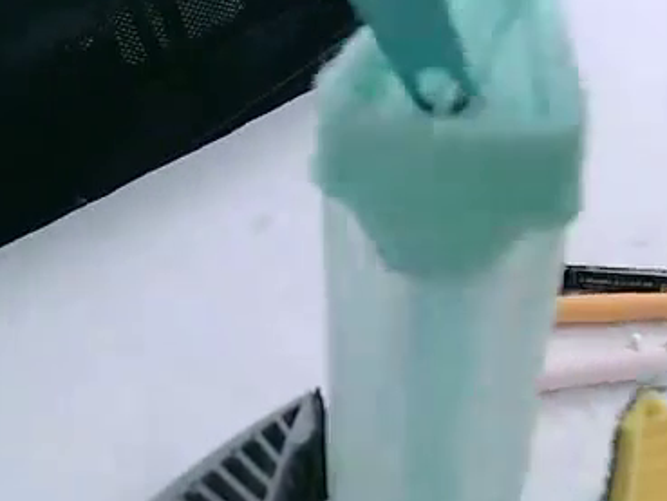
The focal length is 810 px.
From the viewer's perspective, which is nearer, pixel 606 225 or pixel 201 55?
pixel 606 225

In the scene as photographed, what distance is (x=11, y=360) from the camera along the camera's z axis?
412 millimetres

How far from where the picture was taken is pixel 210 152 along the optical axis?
0.510m

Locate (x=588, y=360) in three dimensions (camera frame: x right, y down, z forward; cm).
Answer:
(9.8, 4.2, 30.9)

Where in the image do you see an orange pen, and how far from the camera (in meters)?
[638,306], 0.321 meters

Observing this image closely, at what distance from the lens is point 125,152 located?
0.664m

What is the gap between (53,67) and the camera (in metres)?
0.591

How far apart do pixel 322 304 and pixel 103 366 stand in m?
0.108

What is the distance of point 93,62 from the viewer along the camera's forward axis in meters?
0.603

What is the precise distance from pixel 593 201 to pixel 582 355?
0.100 metres

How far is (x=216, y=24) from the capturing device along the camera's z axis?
63.3 cm

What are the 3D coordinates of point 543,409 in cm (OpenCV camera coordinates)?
(7.9, 6.0, 30.4)

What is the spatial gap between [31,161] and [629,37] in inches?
17.47

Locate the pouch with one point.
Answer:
(440,198)

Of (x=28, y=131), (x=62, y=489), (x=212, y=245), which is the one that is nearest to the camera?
(x=62, y=489)

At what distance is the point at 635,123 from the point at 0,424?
34.2 cm

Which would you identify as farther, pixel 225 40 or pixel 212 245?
pixel 225 40

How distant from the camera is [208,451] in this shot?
33.5 centimetres

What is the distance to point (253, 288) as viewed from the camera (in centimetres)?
40.4
